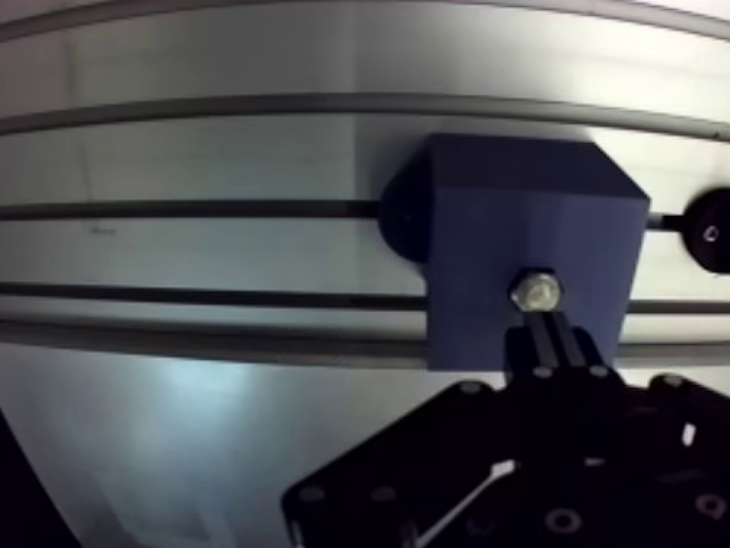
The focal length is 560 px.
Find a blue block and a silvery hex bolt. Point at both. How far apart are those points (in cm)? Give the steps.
Blue block: pixel (487, 219), depth ≈ 18.4 cm
Silvery hex bolt: pixel (535, 289), depth ≈ 19.4 cm
Offset across the image ≈ 2.9 cm
Depth offset = 19.4 - 18.4 = 1.0 cm
Distance = √(offset across the image² + depth offset²) = √(2.9² + 1.0²) = 3.1 cm
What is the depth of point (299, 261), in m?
0.267
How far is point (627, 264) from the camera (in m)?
0.195
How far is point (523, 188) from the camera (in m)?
0.183
